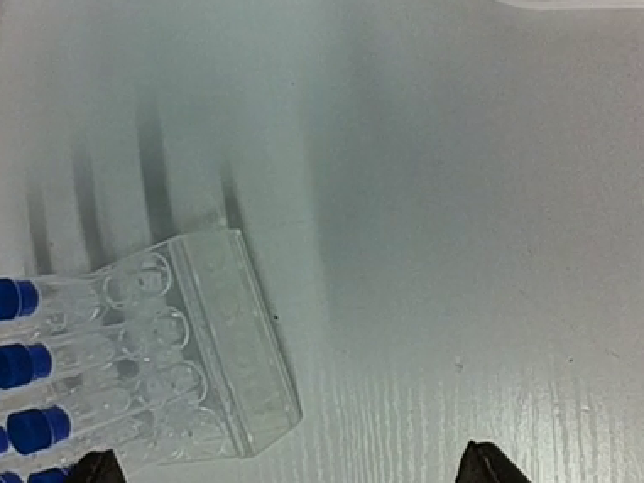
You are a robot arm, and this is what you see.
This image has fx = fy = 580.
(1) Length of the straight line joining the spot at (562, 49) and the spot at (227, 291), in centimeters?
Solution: approx. 14.3 cm
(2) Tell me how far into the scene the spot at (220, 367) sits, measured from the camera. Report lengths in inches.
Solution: approx. 8.6 in
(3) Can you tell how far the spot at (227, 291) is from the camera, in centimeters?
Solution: approx. 21.4 cm
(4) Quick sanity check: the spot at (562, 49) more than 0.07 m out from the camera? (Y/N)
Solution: Y
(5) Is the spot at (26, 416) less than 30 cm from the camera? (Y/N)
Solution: Y
